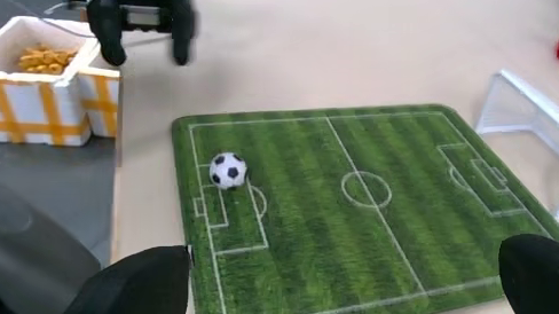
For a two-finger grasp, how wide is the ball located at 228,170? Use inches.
approximately 0.9 in
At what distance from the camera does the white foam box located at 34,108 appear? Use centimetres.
approximately 132.2 cm
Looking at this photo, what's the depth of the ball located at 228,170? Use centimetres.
approximately 27.2 cm
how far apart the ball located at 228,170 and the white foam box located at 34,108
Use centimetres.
approximately 135.9 cm
